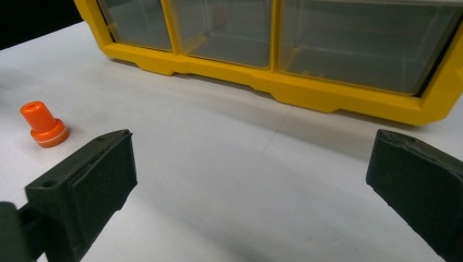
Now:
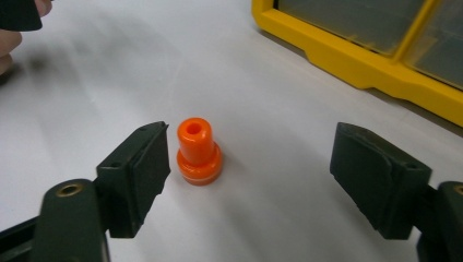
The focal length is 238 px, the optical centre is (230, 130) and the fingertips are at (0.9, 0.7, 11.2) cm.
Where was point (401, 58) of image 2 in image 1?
[178, 51]
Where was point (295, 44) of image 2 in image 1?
[129, 60]
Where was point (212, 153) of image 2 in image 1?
[54, 123]
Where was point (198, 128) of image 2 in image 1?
[34, 104]
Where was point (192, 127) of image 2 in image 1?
[31, 105]
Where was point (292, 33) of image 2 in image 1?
[124, 54]
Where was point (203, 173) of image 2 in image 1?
[48, 135]
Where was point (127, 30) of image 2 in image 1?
[2, 78]
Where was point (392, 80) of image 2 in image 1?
[177, 63]
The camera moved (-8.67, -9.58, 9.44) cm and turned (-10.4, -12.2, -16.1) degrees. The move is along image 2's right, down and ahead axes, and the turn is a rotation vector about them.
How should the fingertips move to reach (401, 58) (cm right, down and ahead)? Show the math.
Match in image 1: (178, 51)
Lens distortion: small
With the camera's turn undone = (178, 51) rotated by (10.4, 12.2, 16.1) degrees = (259, -4)
Disparity in x = 259 - 401 = -142 px
Pixels from centre = 259 - 230 = 29 px
Depth = (focal length * move right - pixels from centre * move ahead) / disparity = (238 * (-8.67) - 29 * 9.44) / (-142) = (-2063.46 - 273.76) / (-142) = -2337.22 / (-142) = 16.5 cm
Right of the camera = (x - centre x) * depth / focal length = (401 - 230) * 16.5 / 238 = 11.9 cm
Down from the camera = (y - centre y) * depth / focal length = (58 - 130) * 16.5 / 238 = -5.0 cm
Offset = (right, down, depth) - fingertips = (11.9, -5.0, 16.5) - (0.9, 0.7, 11.2) = (11.0, -5.7, 5.3) cm
Between the fingers? no
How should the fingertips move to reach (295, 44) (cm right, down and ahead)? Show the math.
Match in image 1: (129, 60)
Lens distortion: small
With the camera's turn undone = (129, 60) rotated by (10.4, 12.2, 16.1) degrees = (208, -4)
Disparity in x = 208 - 295 = -87 px
Pixels from centre = 208 - 230 = -22 px
Depth = (focal length * move right - pixels from centre * move ahead) / disparity = (238 * (-8.67) - (-22) * 9.44) / (-87) = (-2063.46 - (-207.68)) / (-87) = -1855.78 / (-87) = 21.3 cm
Right of the camera = (x - centre x) * depth / focal length = (295 - 230) * 21.3 / 238 = 5.8 cm
Down from the camera = (y - centre y) * depth / focal length = (44 - 130) * 21.3 / 238 = -7.7 cm
Offset = (right, down, depth) - fingertips = (5.8, -7.7, 21.3) - (0.9, 0.7, 11.2) = (4.9, -8.4, 10.1) cm
Between the fingers? no
